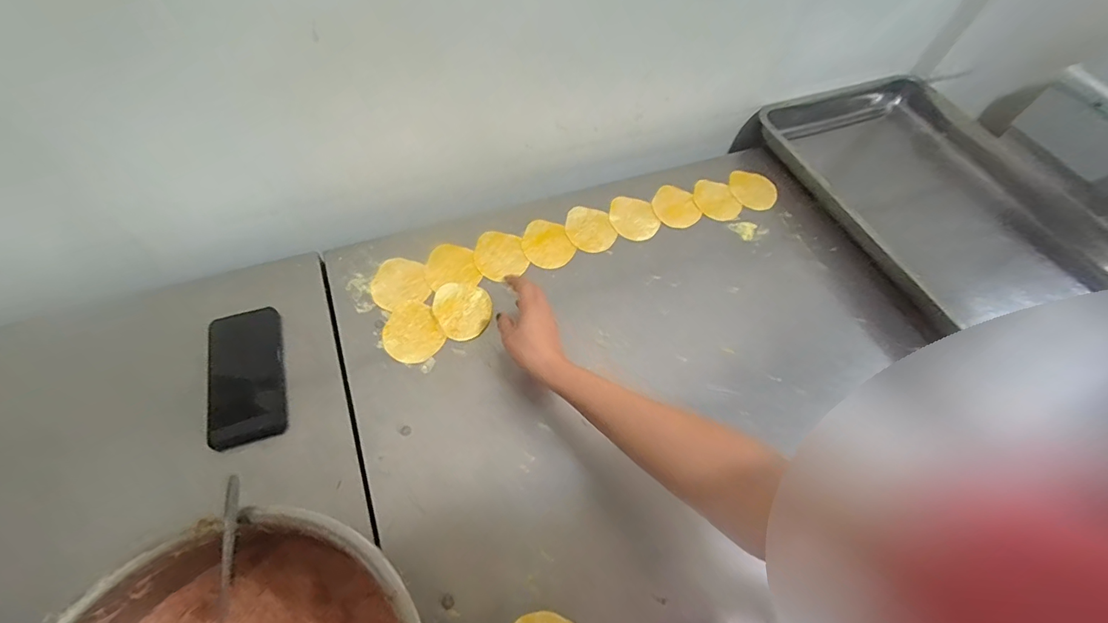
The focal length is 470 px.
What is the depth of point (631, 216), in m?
0.722
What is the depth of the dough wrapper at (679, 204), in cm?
74.4
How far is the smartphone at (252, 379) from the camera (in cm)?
55.2
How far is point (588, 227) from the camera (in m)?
0.706
